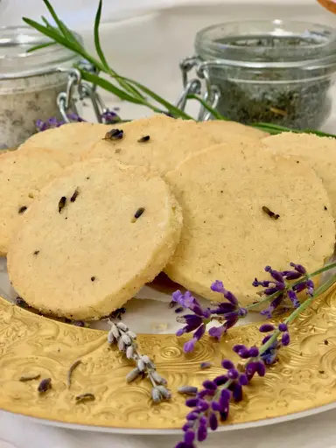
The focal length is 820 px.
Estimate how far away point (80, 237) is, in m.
0.288
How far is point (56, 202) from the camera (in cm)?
30.4
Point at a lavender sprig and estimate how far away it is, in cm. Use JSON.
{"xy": [231, 304], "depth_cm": 25.5}
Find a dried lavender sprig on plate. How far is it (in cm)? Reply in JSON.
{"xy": [139, 360], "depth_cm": 24.9}
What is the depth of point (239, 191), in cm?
29.7
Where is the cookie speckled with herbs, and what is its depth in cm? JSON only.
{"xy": [162, 141], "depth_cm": 32.2}
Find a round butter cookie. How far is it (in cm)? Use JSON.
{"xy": [94, 240], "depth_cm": 28.6}
